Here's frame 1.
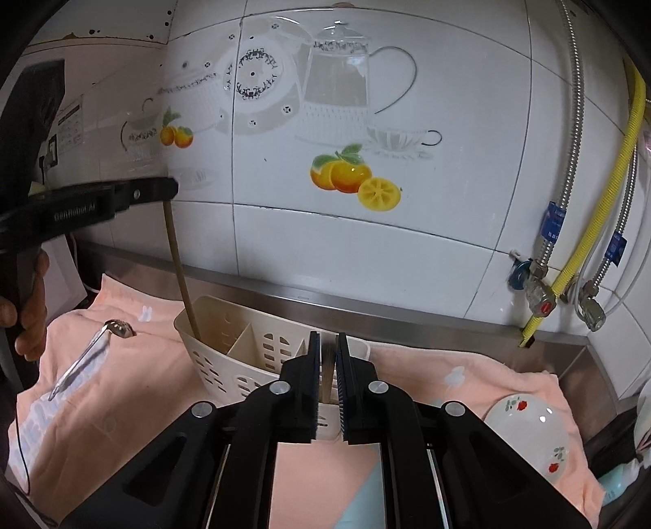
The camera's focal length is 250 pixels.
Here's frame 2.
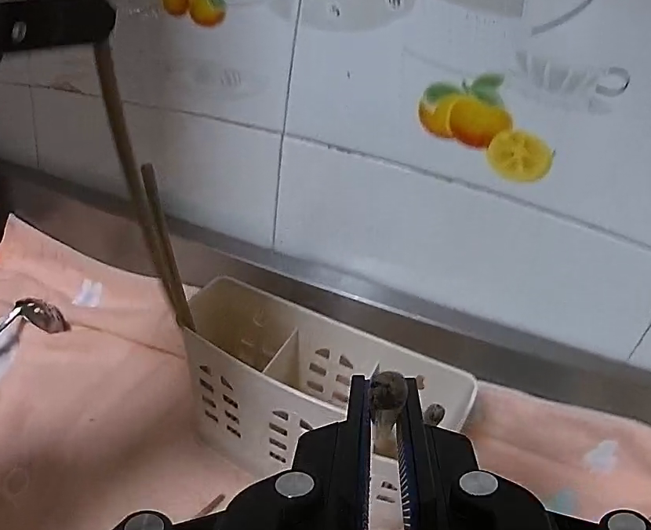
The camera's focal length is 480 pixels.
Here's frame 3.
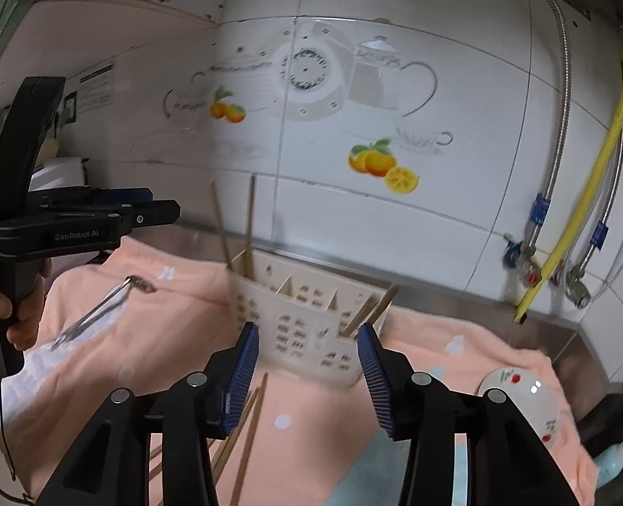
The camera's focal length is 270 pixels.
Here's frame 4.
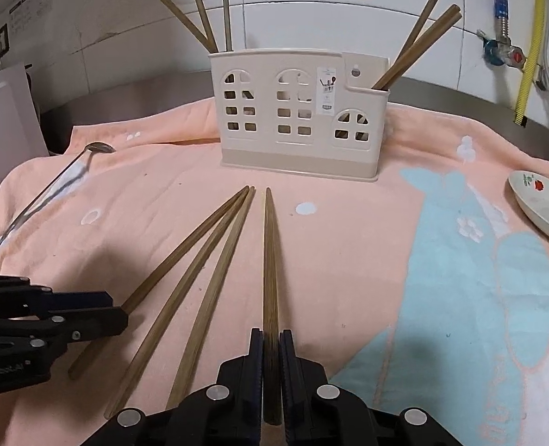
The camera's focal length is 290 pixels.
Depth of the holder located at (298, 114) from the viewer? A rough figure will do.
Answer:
0.28 m
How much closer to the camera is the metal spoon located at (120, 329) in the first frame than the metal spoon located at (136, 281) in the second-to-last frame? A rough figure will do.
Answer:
0.08 m
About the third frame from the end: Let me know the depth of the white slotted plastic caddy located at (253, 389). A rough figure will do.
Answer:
0.29 m
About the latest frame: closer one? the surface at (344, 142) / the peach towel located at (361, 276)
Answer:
the peach towel located at (361, 276)
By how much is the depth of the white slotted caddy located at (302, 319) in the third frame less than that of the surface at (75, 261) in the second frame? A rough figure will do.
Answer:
0.21 m
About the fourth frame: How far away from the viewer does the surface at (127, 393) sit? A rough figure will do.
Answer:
0.12 m
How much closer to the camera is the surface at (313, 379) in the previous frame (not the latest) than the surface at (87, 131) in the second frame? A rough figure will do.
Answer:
0.11 m
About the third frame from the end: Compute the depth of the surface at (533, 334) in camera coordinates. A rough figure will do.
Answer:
0.37 m
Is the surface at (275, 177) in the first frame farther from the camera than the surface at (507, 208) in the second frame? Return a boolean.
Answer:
false
